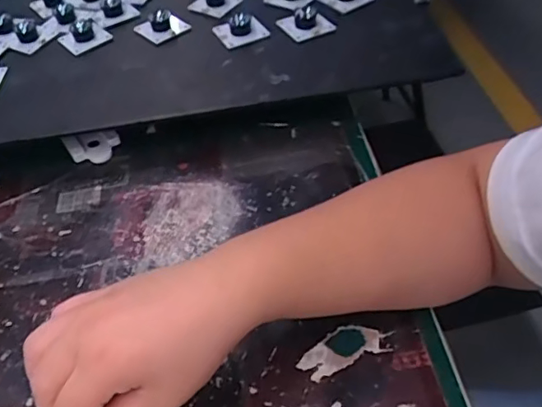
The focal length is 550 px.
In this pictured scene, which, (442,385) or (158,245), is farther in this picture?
(158,245)

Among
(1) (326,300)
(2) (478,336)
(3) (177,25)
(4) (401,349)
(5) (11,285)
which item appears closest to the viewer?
(1) (326,300)

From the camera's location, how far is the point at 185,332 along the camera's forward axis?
26.4cm

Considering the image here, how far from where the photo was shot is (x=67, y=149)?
1.585ft

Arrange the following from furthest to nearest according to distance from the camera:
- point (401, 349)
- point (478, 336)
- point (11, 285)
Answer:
point (478, 336) > point (11, 285) > point (401, 349)

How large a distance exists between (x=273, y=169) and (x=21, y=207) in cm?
20.9

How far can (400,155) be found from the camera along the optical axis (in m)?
1.26

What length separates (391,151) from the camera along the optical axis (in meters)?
1.24

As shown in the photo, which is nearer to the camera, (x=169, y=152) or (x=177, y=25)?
(x=169, y=152)

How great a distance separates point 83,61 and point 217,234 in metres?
0.23

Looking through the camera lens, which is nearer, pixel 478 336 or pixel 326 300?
pixel 326 300

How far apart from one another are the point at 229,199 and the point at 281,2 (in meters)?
0.25

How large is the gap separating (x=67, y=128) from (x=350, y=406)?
0.31 m

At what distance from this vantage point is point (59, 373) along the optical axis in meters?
0.26

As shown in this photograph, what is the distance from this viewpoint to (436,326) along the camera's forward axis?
1.115ft

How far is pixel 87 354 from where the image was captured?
0.833 feet

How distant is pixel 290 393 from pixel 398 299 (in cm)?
8.4

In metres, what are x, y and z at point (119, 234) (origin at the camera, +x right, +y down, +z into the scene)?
(-0.116, 0.024, 0.415)

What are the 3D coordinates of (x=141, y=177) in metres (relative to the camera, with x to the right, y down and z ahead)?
(-0.109, -0.022, 0.455)

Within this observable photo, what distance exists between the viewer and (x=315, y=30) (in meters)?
0.51

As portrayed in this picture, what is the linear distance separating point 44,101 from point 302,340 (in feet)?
0.98

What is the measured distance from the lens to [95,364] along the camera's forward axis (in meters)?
0.25

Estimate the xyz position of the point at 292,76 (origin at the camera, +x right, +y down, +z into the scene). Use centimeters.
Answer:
(1.8, -11.0, 47.0)
